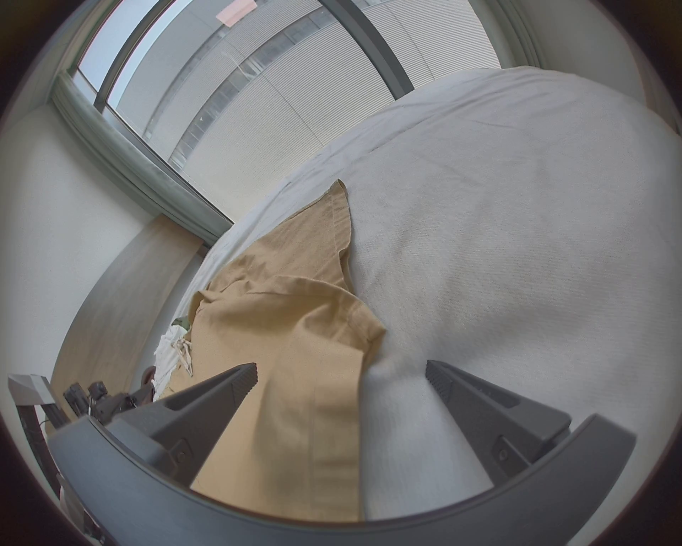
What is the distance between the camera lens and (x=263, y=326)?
14.9cm

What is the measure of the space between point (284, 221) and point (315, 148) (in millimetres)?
882

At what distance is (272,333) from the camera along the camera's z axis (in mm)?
144

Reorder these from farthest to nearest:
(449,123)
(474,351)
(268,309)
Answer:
(449,123), (268,309), (474,351)

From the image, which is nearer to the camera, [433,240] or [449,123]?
[433,240]

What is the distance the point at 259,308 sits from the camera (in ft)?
0.490

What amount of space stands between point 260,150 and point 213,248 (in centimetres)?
68.8

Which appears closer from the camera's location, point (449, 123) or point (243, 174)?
point (449, 123)

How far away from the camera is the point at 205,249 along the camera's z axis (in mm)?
1204

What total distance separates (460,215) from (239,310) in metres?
0.204

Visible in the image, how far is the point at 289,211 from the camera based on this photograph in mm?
385

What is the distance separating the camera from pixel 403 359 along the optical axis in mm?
89

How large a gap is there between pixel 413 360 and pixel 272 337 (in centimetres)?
11.1

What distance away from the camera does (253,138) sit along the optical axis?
2.870ft

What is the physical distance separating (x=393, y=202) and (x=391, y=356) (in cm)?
14.7

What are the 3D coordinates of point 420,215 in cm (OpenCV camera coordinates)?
(6.8, -4.8, 14.2)

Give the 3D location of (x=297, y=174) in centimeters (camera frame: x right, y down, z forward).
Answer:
(-17.1, -39.8, 67.5)

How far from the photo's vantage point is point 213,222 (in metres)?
1.083

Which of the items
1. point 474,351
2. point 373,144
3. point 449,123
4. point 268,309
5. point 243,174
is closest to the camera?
point 474,351

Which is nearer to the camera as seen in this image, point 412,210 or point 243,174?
point 412,210

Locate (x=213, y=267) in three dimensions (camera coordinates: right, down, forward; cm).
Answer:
(-50.8, -2.6, 65.1)

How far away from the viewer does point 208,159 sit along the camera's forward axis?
0.912m
